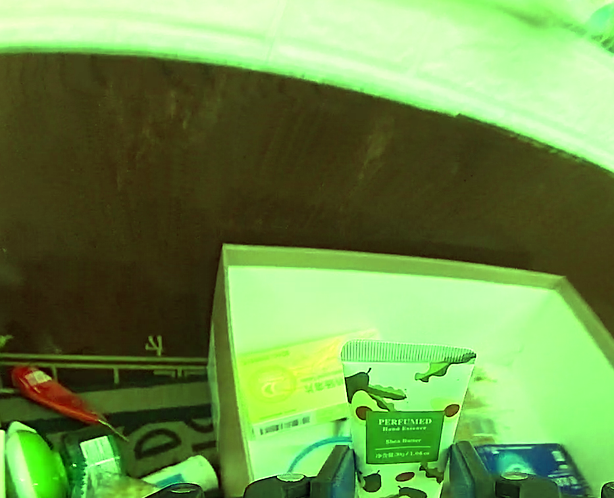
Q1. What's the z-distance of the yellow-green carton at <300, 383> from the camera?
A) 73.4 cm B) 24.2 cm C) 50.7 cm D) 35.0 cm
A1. D

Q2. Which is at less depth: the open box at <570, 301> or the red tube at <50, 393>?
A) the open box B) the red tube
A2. B

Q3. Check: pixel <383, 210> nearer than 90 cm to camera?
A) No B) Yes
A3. B

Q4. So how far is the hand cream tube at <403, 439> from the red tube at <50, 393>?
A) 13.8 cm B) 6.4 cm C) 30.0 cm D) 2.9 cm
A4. C

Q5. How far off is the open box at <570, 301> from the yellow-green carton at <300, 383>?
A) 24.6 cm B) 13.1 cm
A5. A

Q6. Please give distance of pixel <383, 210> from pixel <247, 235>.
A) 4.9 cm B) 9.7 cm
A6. B

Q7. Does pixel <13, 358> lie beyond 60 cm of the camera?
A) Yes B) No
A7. B

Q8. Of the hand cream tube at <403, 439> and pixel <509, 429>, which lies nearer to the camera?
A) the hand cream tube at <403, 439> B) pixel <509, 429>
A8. A

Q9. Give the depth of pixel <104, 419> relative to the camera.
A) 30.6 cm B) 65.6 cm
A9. A

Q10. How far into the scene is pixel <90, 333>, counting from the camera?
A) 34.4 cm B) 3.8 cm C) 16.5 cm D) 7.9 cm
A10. A

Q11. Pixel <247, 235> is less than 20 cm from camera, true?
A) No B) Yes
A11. A

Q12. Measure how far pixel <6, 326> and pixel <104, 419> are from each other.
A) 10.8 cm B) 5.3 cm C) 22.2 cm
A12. A

